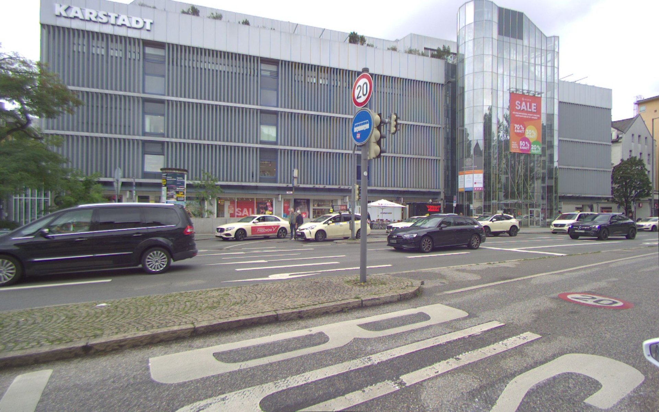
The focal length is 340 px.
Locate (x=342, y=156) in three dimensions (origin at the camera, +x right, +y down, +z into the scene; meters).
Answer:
(1.20, -5.78, 39.10)

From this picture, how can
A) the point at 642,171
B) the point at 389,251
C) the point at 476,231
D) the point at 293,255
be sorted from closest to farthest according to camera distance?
1. the point at 293,255
2. the point at 389,251
3. the point at 476,231
4. the point at 642,171

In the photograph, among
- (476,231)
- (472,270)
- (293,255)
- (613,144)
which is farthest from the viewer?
(613,144)

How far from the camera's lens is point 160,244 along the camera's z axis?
8.39m

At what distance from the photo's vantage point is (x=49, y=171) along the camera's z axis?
704 inches

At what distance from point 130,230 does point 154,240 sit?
1.91 feet

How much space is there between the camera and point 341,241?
1683cm

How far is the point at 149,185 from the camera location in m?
33.5

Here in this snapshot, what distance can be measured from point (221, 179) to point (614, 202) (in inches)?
2648

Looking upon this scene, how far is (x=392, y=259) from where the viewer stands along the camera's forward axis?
10616 millimetres

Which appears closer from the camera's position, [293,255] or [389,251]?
[293,255]

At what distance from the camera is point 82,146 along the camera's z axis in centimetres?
3114

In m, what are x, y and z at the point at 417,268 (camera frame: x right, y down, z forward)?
(2.03, 1.37, 8.00)

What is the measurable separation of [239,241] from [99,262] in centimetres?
915

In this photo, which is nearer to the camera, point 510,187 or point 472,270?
point 472,270

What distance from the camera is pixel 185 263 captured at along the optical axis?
8.75 meters

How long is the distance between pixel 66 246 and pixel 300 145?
1219 inches

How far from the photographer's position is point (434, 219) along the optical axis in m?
15.4

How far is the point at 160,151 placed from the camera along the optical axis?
33.8m

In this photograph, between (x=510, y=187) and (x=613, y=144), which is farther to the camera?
(x=613, y=144)

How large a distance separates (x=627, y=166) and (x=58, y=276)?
248 feet

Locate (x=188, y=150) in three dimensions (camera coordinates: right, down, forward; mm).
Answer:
(-14374, -5561, 33980)

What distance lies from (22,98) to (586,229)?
3262 cm
